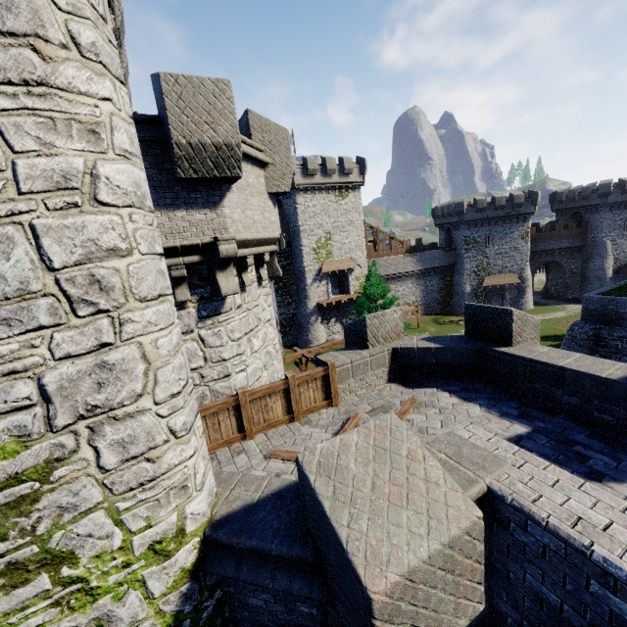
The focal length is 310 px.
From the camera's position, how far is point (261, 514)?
3842 mm

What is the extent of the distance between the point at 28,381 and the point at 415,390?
784 centimetres

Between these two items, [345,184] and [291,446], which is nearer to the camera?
[291,446]

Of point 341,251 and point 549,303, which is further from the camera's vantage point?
point 549,303

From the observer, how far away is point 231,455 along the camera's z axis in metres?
6.70

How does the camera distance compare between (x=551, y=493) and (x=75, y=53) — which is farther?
(x=551, y=493)

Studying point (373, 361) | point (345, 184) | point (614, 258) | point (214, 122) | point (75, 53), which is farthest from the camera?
point (614, 258)

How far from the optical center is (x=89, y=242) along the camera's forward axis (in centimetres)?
272

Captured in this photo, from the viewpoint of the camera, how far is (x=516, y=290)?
4800cm

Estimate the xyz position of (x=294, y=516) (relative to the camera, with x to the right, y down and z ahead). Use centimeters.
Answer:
(-23, 244, 376)

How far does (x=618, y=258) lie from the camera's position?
46.4m

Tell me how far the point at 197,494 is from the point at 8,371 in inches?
89.2

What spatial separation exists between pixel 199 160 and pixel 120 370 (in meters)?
5.01

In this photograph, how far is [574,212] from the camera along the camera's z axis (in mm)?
50188

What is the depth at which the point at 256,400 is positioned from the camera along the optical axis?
7.14m

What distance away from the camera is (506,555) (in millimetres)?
3855

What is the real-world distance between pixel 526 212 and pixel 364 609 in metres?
54.7

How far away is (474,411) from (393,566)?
545cm

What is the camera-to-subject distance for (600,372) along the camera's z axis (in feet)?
20.0

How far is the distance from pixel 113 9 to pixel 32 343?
9.65 metres

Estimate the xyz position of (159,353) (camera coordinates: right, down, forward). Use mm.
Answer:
(-1589, 409, 3229)

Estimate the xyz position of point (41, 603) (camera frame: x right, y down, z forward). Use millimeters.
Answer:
(-2556, 2731, 2947)

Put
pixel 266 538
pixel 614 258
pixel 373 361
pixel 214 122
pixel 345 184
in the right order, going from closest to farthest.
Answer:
pixel 266 538, pixel 214 122, pixel 373 361, pixel 345 184, pixel 614 258
